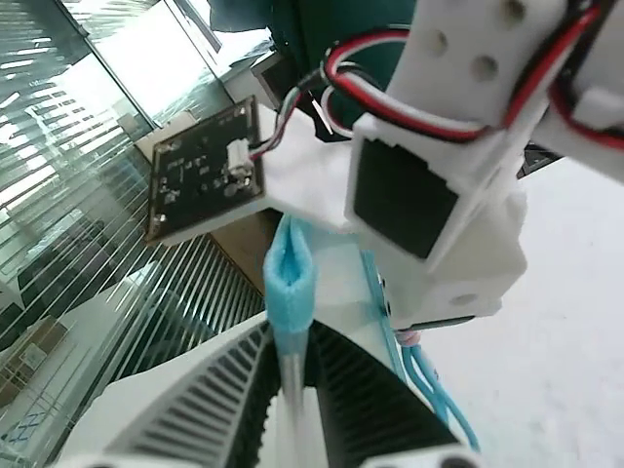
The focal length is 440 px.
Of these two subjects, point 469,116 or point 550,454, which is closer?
point 469,116

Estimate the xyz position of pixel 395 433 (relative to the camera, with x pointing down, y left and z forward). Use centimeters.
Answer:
(3.8, -1.6, 8.5)

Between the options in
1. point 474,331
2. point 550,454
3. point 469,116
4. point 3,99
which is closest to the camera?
point 469,116

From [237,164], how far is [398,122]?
5.0 cm

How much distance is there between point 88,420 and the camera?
24.61 inches

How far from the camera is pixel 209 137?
14.9 centimetres

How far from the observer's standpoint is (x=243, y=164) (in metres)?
0.132

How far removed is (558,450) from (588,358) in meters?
0.072

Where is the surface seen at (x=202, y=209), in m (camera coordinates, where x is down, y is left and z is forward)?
(-0.008, 0.035, 0.137)

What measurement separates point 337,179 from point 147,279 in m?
1.032

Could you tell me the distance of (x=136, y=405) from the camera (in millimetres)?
590

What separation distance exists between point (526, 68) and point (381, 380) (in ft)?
0.246

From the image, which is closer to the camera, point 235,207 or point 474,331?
point 235,207

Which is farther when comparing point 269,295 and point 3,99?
point 3,99

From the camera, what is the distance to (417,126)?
10.9 cm

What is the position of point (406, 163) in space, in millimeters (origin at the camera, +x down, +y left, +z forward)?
(-19, -25, 117)

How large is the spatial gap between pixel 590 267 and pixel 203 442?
0.375 metres

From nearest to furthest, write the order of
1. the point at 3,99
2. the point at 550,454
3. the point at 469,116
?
the point at 469,116
the point at 550,454
the point at 3,99

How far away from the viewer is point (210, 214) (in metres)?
0.134

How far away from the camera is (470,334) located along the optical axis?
1.228 ft

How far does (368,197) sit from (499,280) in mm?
54

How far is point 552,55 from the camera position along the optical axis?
0.299ft

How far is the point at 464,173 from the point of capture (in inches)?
4.23
